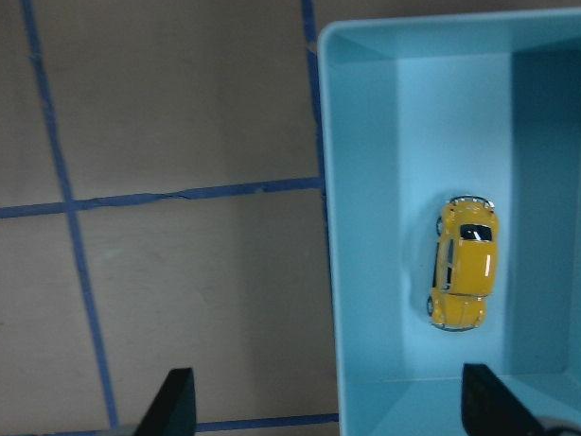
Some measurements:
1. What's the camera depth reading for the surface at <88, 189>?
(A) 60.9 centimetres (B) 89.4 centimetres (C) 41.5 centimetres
(C)
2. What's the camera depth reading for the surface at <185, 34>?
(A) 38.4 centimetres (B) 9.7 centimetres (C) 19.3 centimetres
(A)
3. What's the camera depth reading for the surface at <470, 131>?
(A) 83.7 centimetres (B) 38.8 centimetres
(B)
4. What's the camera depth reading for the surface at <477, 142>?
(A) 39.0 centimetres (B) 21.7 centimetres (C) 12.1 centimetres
(A)
